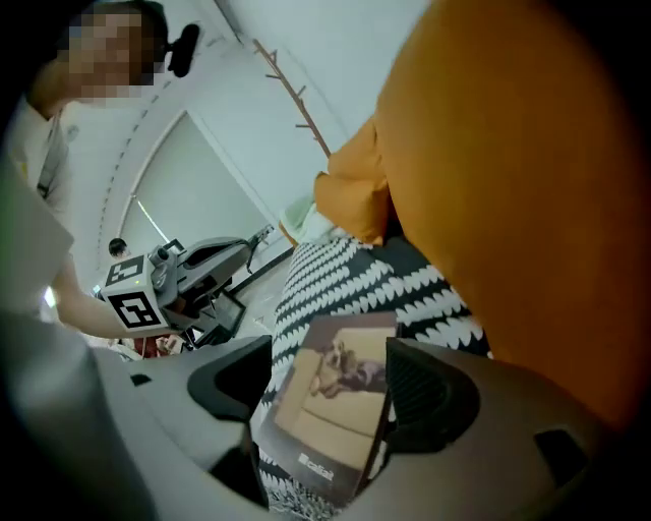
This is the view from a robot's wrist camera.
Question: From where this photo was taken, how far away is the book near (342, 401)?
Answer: 5.5 inches

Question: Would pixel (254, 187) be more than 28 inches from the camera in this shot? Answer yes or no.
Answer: yes

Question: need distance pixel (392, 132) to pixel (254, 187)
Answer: 77.5 inches

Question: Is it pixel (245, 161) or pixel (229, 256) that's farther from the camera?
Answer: pixel (245, 161)

